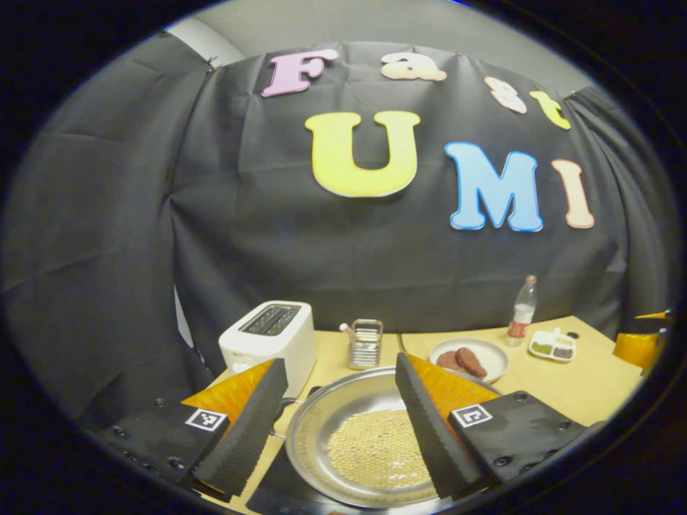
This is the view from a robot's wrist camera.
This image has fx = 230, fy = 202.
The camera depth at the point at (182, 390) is 536 millimeters.
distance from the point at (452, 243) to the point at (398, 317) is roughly 312 millimeters
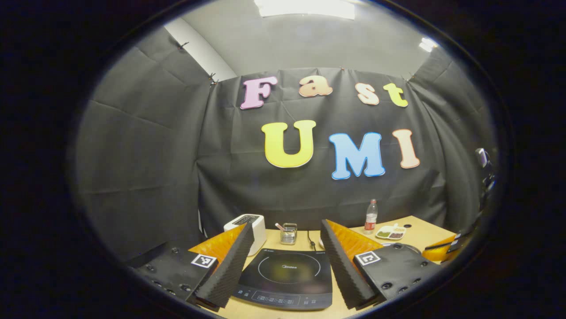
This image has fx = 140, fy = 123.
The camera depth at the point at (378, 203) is 742 millimeters.
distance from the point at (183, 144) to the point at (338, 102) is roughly 1169 millimeters
